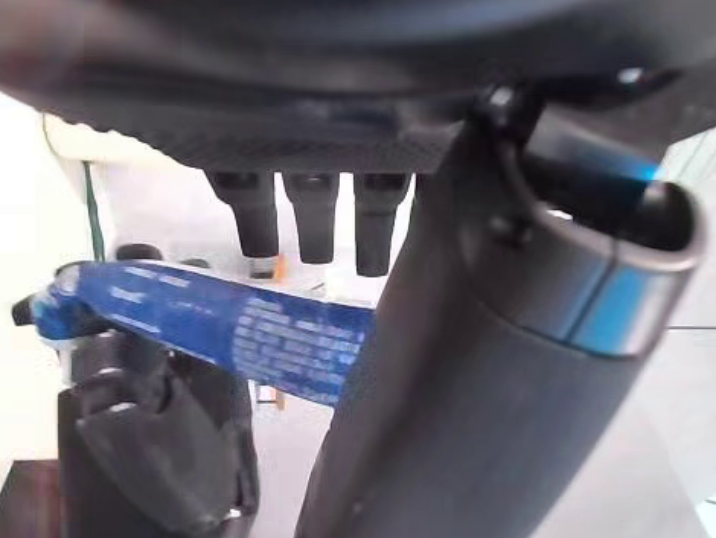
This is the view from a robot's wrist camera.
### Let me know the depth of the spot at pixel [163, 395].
The range from the camera to the spot at pixel [163, 395] is 18.1 cm.

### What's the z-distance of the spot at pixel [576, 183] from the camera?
The spot at pixel [576, 183] sits 5.3 cm from the camera.

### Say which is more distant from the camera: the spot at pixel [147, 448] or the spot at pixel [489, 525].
From the camera's viewpoint, the farther of the spot at pixel [147, 448] and the spot at pixel [489, 525] is the spot at pixel [147, 448].

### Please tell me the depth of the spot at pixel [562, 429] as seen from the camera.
The scene depth at the spot at pixel [562, 429] is 5.9 cm.

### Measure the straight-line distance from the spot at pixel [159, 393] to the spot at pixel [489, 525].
The actual distance between the spot at pixel [159, 393] and the spot at pixel [489, 525] is close to 14.8 cm.

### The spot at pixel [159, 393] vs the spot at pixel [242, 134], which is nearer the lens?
The nearer to the camera, of the spot at pixel [159, 393] and the spot at pixel [242, 134], is the spot at pixel [242, 134].

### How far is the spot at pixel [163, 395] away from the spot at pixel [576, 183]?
The spot at pixel [163, 395] and the spot at pixel [576, 183] sit about 17.4 cm from each other.

